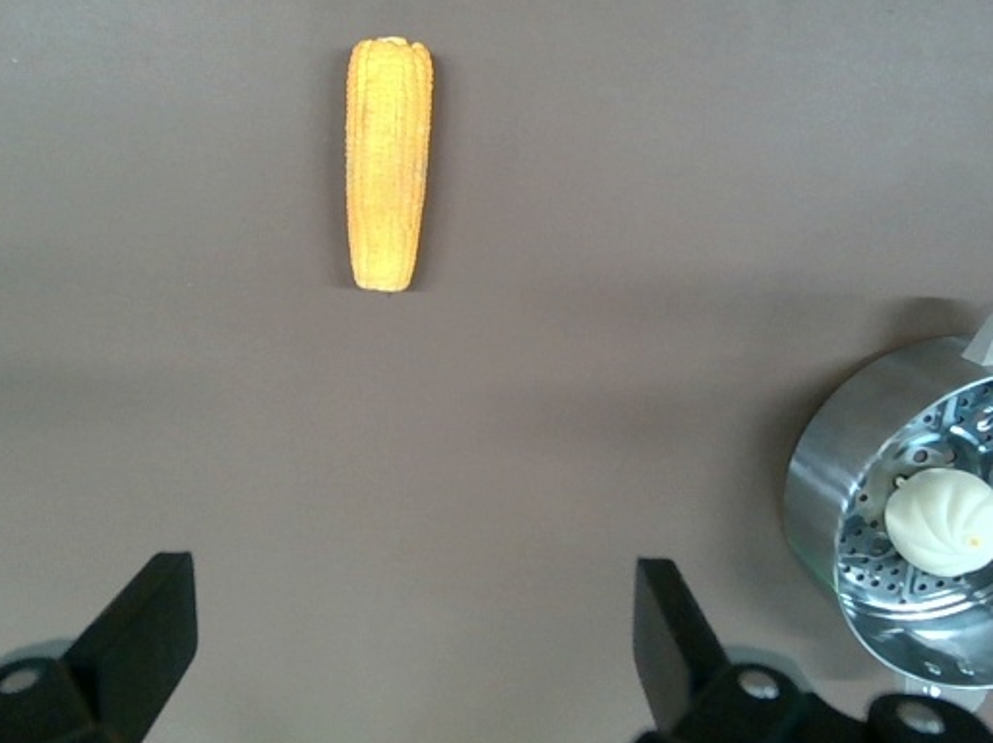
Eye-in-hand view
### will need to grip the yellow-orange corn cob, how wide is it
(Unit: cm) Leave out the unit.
4.8

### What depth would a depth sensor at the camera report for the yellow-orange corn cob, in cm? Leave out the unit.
43.5

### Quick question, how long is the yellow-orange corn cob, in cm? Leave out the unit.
15.2

